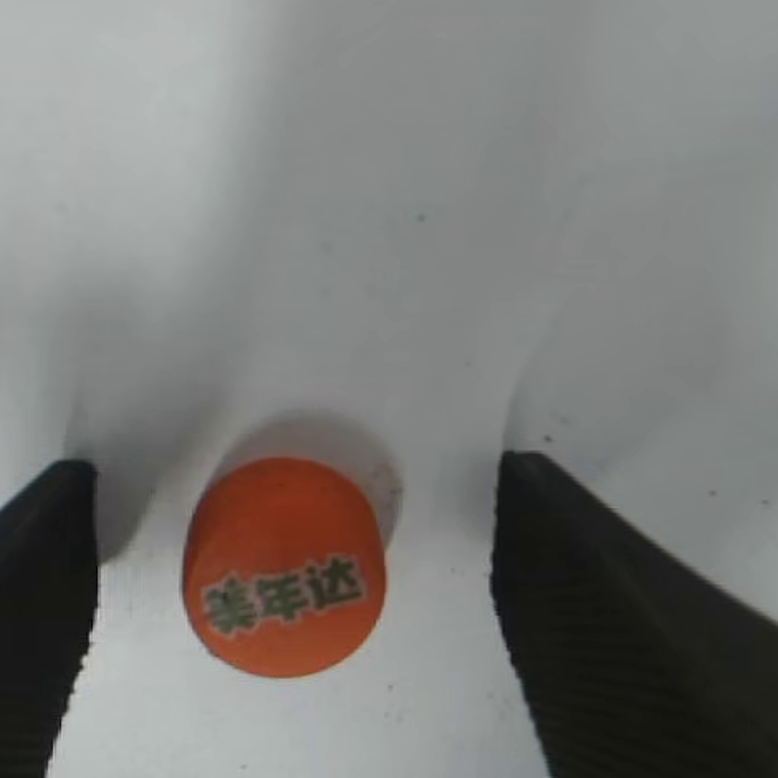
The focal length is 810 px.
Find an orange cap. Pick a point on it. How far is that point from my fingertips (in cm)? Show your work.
Where the fingertips would meet: pixel (300, 520), depth ≈ 12.1 cm
Orange cap: pixel (283, 561), depth ≈ 10.4 cm
Ahead = object depth − fingertip depth = 10.4 − 12.1 = -1.7 cm
Right of the fingertips ≈ -0.2 cm
Down from the fingertips ≈ 0.2 cm
Straight-line distance = √(ahead² + right² + down²) = √((-1.7)² + (-0.2)² + 0.2²) = 1.7 cm
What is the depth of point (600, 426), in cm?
11.8
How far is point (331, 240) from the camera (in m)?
0.11
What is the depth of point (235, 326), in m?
0.11
